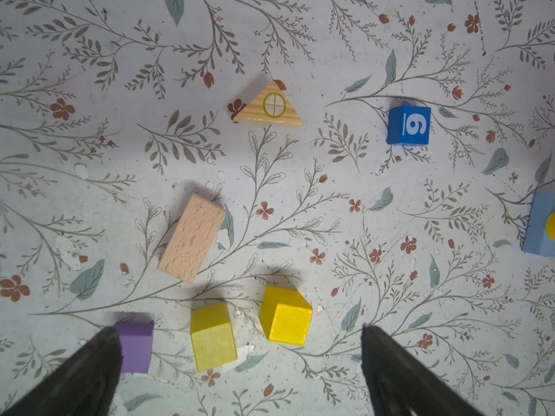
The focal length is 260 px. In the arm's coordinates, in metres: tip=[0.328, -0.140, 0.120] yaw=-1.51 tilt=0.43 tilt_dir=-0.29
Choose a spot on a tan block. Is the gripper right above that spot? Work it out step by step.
Tan block: pixel (195, 232)
Spot straight below the gripper: (219, 251)
Offset right in the picture ~ -0.019 m
Offset up in the picture ~ 0.019 m
Picture right, in the arm's axes = (cos(yaw), sin(yaw)) = (cos(-1.51), sin(-1.51)) = (0.061, -0.998)
Picture up, in the arm's axes = (-sin(yaw), cos(yaw)) = (0.998, 0.061)
Move = offset right * picture right + offset up * picture up = -0.019 * (0.061, -0.998) + 0.019 * (0.998, 0.061) = (0.018, 0.020) m
Target = tip + move = (0.328, -0.140) + (0.018, 0.020) = (0.346, -0.120) m
Distance to move = sqrt(0.018**2 + 0.020**2) = 0.027 m
Lined up (within 0.02 m)? 0.027 >= 0.02, so no
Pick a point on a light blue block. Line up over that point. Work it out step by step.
Light blue block: pixel (540, 244)
Spot straight below the gripper: (219, 251)
Offset right in the picture ~ 0.320 m
Offset up in the picture ~ -0.004 m
Picture right, in the arm's axes = (cos(yaw), sin(yaw)) = (cos(-1.51), sin(-1.51)) = (0.061, -0.998)
Picture up, in the arm's axes = (-sin(yaw), cos(yaw)) = (0.998, 0.061)
Move = offset right * picture right + offset up * picture up = 0.320 * (0.061, -0.998) + (-0.004) * (0.998, 0.061) = (0.016, -0.320) m
Target = tip + move = (0.328, -0.140) + (0.016, -0.320) = (0.344, -0.460) m
Distance to move = sqrt(0.016**2 + (-0.320)**2) = 0.320 m
Lined up before the move (within 0.02 m)? 0.320 >= 0.02, so no
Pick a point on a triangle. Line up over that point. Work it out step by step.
Triangle: pixel (271, 110)
Spot straight below the gripper: (219, 251)
Offset right in the picture ~ 0.040 m
Offset up in the picture ~ 0.106 m
Picture right, in the arm's axes = (cos(yaw), sin(yaw)) = (cos(-1.51), sin(-1.51)) = (0.061, -0.998)
Picture up, in the arm's axes = (-sin(yaw), cos(yaw)) = (0.998, 0.061)
Move = offset right * picture right + offset up * picture up = 0.040 * (0.061, -0.998) + 0.106 * (0.998, 0.061) = (0.108, -0.033) m
Target = tip + move = (0.328, -0.140) + (0.108, -0.033) = (0.436, -0.173) m
Distance to move = sqrt(0.108**2 + (-0.033)**2) = 0.113 m
Lined up before the move (within 0.02 m)? 0.113 >= 0.02, so no
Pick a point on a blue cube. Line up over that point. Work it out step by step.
Blue cube: pixel (408, 132)
Spot straight below the gripper: (219, 251)
Offset right in the picture ~ 0.161 m
Offset up in the picture ~ 0.093 m
Picture right, in the arm's axes = (cos(yaw), sin(yaw)) = (cos(-1.51), sin(-1.51)) = (0.061, -0.998)
Picture up, in the arm's axes = (-sin(yaw), cos(yaw)) = (0.998, 0.061)
Move = offset right * picture right + offset up * picture up = 0.161 * (0.061, -0.998) + 0.093 * (0.998, 0.061) = (0.103, -0.155) m
Target = tip + move = (0.328, -0.140) + (0.103, -0.155) = (0.431, -0.295) m
Distance to move = sqrt(0.103**2 + (-0.155)**2) = 0.186 m
Lined up before the move (within 0.02 m)? 0.186 >= 0.02, so no
